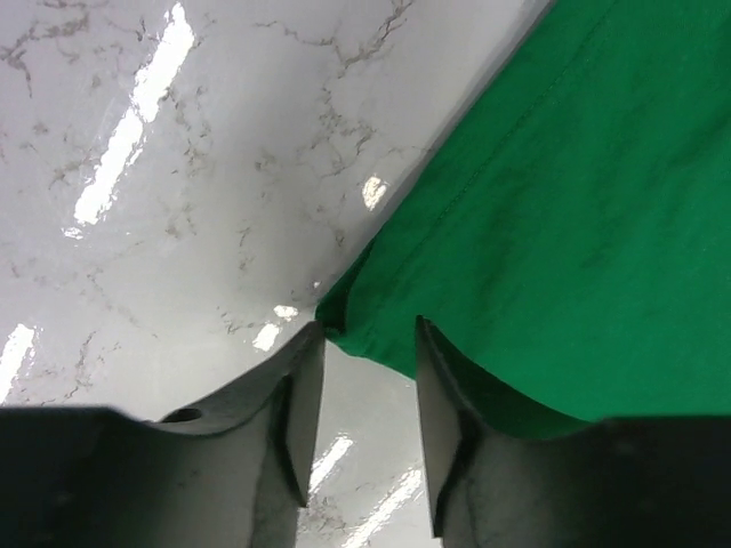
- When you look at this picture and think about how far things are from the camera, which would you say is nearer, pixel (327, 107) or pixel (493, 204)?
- pixel (327, 107)
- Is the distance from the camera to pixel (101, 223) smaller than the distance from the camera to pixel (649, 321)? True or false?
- true
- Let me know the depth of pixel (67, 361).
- 14.7 cm
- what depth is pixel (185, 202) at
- 13.2 cm
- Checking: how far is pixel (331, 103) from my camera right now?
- 12.9 cm
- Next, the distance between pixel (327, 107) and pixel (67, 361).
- 11.8 cm
